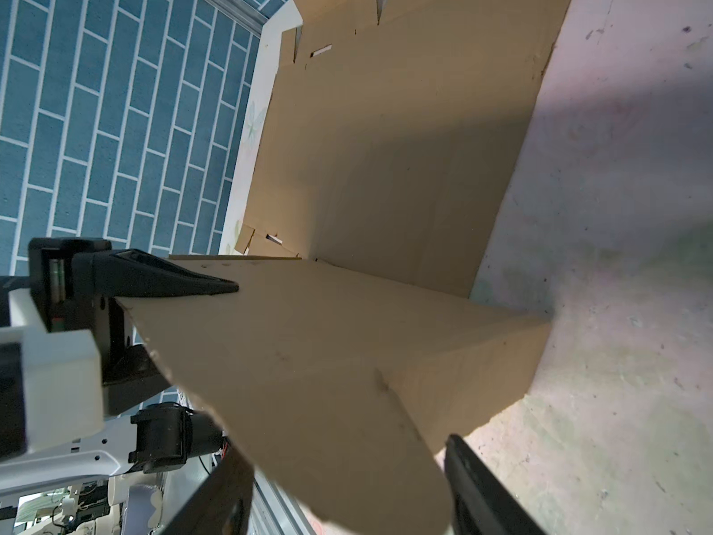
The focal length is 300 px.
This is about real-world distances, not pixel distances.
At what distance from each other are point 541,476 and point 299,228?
0.360 m

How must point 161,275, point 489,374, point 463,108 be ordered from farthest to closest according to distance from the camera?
point 463,108 → point 161,275 → point 489,374

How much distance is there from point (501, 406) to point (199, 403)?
0.161 metres

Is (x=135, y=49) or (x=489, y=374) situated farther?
(x=135, y=49)

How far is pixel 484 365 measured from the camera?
0.477 ft

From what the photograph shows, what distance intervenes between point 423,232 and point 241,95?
0.675 meters

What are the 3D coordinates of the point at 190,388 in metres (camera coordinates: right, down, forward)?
(-0.047, 0.032, 0.081)

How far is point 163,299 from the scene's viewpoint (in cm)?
17.0

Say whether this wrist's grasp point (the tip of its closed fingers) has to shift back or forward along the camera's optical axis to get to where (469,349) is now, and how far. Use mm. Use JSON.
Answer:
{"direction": "forward", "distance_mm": 41}

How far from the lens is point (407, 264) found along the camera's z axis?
282 mm

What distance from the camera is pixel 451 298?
0.761 ft

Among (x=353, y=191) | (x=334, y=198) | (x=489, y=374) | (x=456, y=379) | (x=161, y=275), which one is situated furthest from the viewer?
(x=334, y=198)

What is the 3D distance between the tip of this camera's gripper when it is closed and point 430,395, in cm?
4.6

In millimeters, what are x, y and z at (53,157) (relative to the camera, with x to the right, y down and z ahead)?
(-555, -188, 535)

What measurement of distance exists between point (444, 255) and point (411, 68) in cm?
19.1

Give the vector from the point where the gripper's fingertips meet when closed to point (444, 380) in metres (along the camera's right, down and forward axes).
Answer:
(0.041, -0.010, 0.033)

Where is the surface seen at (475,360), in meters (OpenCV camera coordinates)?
(0.054, 0.040, 0.138)

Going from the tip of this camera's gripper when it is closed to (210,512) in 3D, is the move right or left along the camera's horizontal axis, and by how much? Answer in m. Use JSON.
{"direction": "left", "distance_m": 0.027}

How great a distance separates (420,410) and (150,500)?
93.9 cm

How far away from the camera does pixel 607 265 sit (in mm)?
181

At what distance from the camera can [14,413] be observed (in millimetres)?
89

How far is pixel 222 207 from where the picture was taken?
2.445ft

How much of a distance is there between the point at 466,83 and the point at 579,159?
117mm

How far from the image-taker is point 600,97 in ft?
0.652

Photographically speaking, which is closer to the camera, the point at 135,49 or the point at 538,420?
the point at 538,420

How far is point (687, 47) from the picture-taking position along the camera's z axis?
0.174 metres

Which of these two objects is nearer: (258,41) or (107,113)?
(107,113)
